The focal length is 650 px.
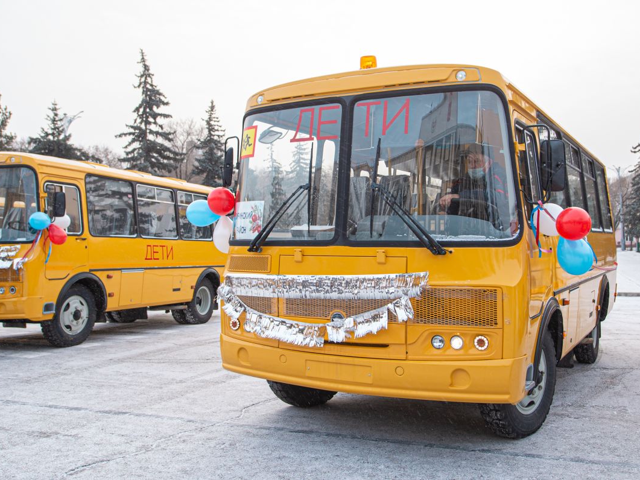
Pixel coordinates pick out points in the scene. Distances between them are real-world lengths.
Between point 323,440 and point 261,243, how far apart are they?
5.37 feet

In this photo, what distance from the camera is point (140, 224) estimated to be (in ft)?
39.7

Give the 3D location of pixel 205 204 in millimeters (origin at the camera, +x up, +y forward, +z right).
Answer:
(361, 6571, -1153)

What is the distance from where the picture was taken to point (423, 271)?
4618mm

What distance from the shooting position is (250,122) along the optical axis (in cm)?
572

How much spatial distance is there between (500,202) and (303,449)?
2320 millimetres

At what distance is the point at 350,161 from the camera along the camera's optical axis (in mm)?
5001

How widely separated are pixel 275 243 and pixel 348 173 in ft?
2.71

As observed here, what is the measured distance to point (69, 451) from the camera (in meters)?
4.85

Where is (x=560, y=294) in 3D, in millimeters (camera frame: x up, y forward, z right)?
(-498, 5982, 2196)

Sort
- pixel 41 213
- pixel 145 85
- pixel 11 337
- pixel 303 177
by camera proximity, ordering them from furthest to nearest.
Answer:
pixel 145 85 → pixel 11 337 → pixel 41 213 → pixel 303 177

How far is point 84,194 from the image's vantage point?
10696mm

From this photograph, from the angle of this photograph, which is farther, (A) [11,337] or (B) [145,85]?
(B) [145,85]

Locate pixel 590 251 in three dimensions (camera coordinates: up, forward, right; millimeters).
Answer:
(-96, 5627, 2319)

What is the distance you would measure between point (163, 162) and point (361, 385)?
4291 cm

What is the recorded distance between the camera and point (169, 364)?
864cm

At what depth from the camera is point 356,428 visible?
551 centimetres

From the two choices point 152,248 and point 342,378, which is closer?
point 342,378

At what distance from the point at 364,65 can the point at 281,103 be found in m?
0.80

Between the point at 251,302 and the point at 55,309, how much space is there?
5.64 metres

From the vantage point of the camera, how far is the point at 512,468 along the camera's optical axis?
4477 millimetres

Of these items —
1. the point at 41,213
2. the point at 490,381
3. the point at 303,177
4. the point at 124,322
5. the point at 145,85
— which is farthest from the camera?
the point at 145,85

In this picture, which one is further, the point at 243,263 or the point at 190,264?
the point at 190,264
